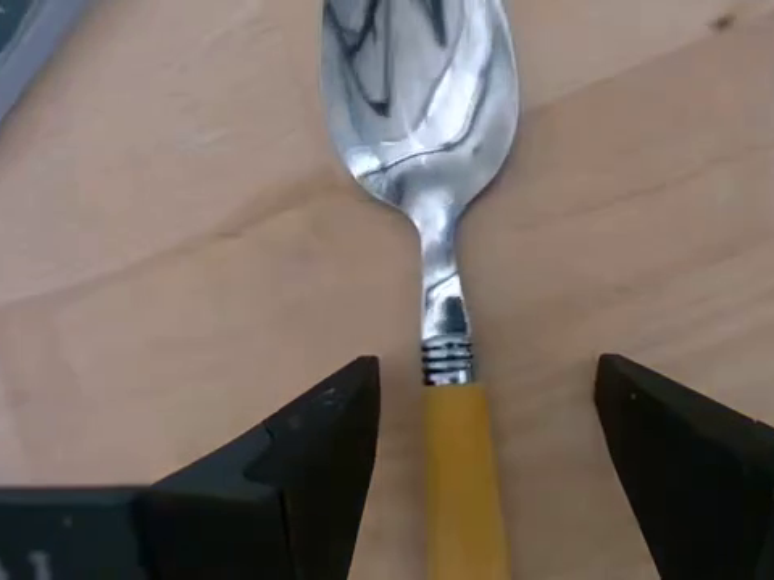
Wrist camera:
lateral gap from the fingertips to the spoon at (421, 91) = 1.4 cm left
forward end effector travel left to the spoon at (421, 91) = 2.1 cm
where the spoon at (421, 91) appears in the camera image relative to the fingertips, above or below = above
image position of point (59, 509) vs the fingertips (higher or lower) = lower
